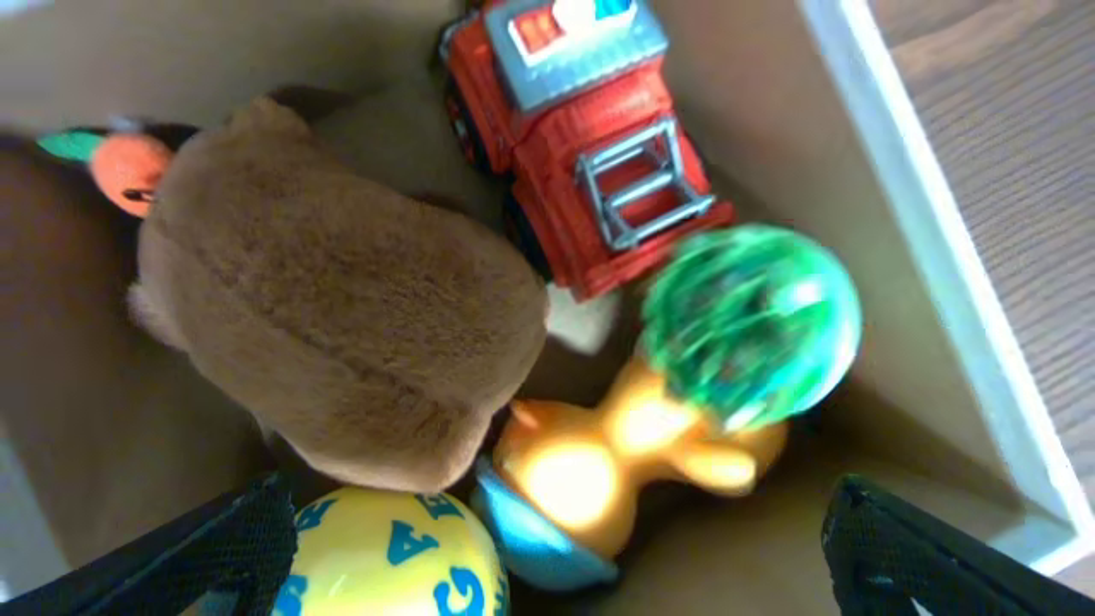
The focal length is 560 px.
If the photo is trimmed a little at a time from the bottom, which of the yellow ball at <396, 556> or the brown plush gets cut off first?
(1) the yellow ball (2) the brown plush
1
If the blurred green ball at <753, 325> is tapped gently on its left side as the camera sees it, so it shifts a bit, are the brown plush and the blurred green ball at <753, 325> closer together or further apart afterwards?
(1) closer together (2) further apart
2
Which of the orange duck or the yellow ball at <396, 556> has the larger y coordinate if y increases upward in the image?
(1) the yellow ball (2) the orange duck
2
With the camera turning rightward, would whatever is at the centre of the current view leave the shot earlier or later than the brown plush?
(1) earlier (2) later
2
If paint floods the photo upward from the bottom, does the blurred green ball at <753, 325> stay clear of it longer than the orange duck?
(1) yes (2) no
1
With the origin at the yellow ball at <396, 556> and x increasing to the right in the image, is the orange duck's x coordinate positive or negative?
(1) positive (2) negative
1
